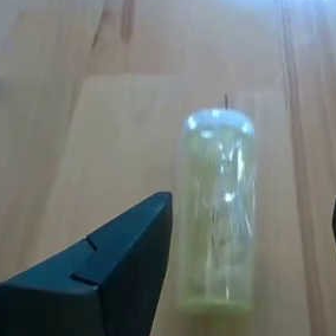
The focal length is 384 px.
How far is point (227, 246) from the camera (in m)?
0.128
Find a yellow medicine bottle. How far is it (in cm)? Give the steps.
Pixel: (219, 208)
Endpoints: (182, 209), (255, 210)
Size in pixels = sqrt((255 - 182)^2 + (210 - 209)^2) = 73 px
Actual size: about 2.6 cm
Depth = focal length * actual size / size in pixels = 384 * 2.6 / 73 = 13.7 cm
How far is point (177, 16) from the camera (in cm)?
20.5
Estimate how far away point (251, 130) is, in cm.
15.3
